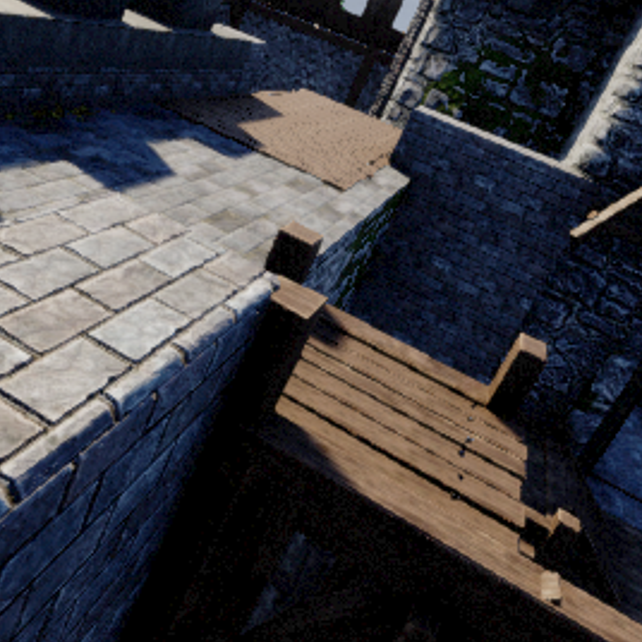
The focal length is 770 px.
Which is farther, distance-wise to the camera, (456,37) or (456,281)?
(456,37)

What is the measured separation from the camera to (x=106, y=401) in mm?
2085

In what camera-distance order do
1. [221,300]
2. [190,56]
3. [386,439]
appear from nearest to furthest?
[221,300] → [386,439] → [190,56]

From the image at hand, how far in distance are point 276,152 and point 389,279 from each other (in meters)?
3.94

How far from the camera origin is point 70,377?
2.10m

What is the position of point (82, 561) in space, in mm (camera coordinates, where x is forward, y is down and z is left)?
(2458, 767, 775)

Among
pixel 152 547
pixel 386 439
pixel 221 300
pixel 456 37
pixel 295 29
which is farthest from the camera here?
pixel 295 29

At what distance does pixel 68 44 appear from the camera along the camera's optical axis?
304 inches

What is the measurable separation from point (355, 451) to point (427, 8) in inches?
737

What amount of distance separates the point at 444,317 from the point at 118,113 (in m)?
6.86

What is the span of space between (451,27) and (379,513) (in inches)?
662

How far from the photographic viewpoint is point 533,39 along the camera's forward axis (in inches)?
659

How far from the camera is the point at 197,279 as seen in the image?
3.08 meters

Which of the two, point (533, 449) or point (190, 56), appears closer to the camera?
point (190, 56)

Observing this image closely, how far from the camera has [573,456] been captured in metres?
13.1

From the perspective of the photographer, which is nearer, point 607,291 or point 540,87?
point 607,291

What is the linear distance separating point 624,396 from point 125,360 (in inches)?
518

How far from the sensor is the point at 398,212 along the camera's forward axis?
13.4 meters

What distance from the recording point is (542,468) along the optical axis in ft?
40.8

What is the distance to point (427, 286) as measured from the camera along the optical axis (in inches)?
538

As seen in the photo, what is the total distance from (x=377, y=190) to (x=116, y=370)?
9.28 meters

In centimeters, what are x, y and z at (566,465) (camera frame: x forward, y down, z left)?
(1288, 206, -348)

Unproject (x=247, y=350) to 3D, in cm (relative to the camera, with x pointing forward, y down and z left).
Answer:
(341, 12, 34)
